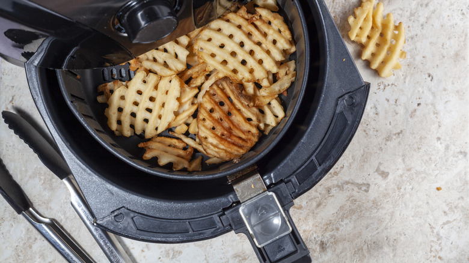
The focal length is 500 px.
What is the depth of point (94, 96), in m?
0.47
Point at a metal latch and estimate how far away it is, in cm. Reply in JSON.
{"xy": [260, 208], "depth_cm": 41.0}
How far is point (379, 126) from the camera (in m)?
0.54
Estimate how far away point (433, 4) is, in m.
0.54
